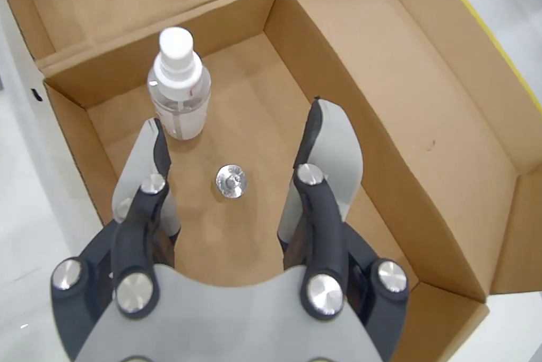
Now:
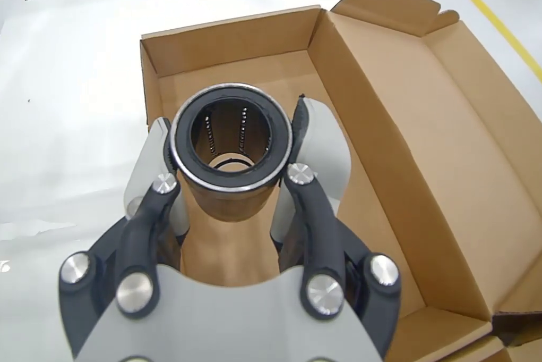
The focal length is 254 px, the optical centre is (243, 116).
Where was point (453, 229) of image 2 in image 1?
out of view
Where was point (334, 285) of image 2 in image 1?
on the gripper
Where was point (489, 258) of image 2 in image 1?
out of view
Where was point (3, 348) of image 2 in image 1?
out of view
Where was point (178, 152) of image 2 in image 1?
moved
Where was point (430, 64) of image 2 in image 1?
out of view
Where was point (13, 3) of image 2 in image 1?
out of view
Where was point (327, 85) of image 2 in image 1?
out of view
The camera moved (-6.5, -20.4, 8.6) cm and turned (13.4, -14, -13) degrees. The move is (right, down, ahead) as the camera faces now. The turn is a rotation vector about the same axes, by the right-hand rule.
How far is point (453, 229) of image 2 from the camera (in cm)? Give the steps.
Same point in image 1: out of view, so can't triangulate
Depth ≈ 17.9 cm
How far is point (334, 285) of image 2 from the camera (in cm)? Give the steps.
Same point in image 1: it moves with the camera, so can't triangulate
Depth ≈ 5.7 cm
